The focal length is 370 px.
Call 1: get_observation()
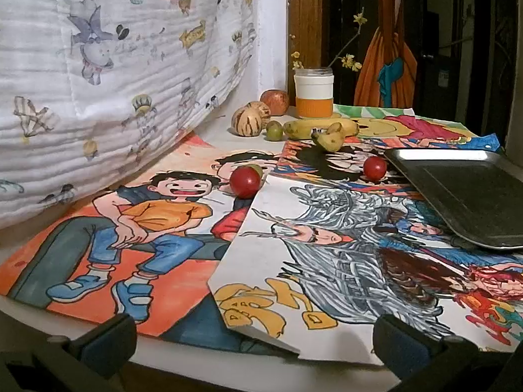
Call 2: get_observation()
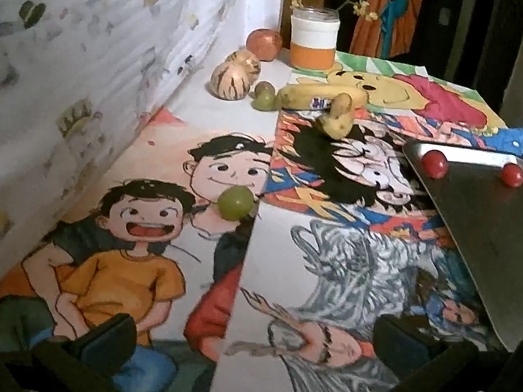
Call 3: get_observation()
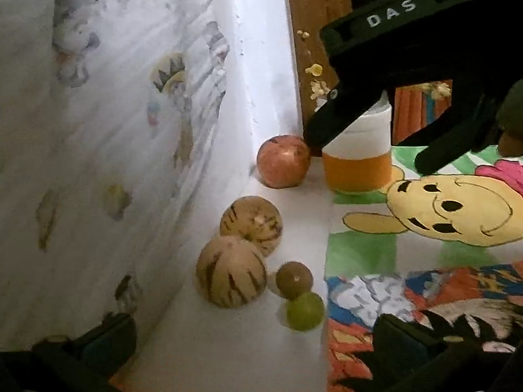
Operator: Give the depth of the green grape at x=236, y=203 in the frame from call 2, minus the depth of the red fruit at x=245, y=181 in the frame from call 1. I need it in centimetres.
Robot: -7.3
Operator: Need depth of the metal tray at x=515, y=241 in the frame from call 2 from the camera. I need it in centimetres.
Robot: 29.5
